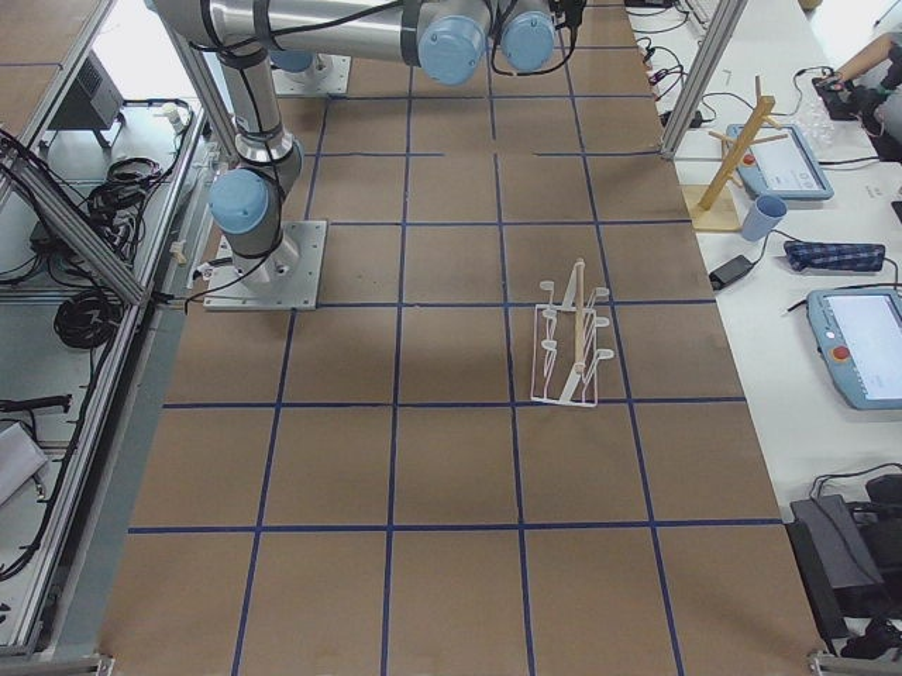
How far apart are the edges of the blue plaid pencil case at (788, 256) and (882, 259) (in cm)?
22.5
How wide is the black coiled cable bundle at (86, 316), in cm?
24.5
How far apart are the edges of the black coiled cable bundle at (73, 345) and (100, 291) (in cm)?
22.0
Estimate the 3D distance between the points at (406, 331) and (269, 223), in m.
0.363
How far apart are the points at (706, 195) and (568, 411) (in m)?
0.761
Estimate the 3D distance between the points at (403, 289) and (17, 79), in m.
1.380
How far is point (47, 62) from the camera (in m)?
1.577
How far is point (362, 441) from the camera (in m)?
1.026
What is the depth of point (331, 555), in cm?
92.5
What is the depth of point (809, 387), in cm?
115.4
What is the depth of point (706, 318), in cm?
115.4
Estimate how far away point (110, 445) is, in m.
1.847
